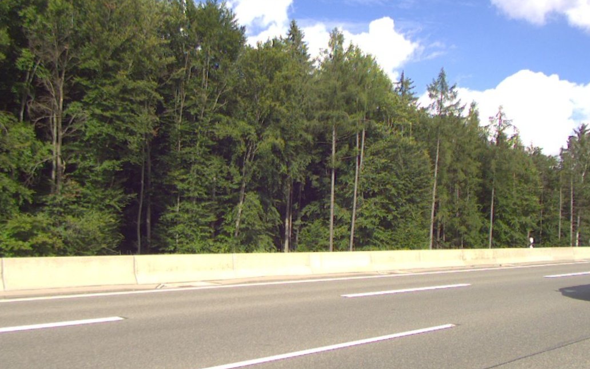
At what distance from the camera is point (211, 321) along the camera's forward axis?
9.17 metres

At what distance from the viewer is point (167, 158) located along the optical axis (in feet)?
168

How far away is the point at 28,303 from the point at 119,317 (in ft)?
9.16

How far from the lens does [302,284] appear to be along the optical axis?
16341mm

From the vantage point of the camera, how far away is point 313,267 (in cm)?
2006

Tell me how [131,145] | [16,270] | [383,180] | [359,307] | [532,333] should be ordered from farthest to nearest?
1. [383,180]
2. [131,145]
3. [16,270]
4. [359,307]
5. [532,333]

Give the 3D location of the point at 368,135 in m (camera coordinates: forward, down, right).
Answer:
(76.58, -6.14, 9.49)

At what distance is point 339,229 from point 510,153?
31.5 m

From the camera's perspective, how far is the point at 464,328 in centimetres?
905

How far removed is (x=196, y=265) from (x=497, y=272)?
12.5 m

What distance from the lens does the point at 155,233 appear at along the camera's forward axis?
173 feet

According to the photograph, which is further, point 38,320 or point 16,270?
point 16,270

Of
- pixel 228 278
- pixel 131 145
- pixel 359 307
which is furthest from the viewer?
pixel 131 145

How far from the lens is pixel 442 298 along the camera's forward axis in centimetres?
1329

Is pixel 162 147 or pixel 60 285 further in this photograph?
pixel 162 147

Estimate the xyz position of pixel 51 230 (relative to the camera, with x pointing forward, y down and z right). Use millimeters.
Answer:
(35134, 2833, -15638)

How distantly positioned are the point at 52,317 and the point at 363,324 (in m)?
5.17

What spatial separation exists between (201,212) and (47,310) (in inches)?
1570

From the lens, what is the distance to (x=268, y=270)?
1847 cm

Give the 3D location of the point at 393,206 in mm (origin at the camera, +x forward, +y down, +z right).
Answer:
(66697, 2454, 11239)

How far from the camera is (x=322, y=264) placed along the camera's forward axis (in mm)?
20467

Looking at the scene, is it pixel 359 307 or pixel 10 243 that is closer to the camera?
pixel 359 307

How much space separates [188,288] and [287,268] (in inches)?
211
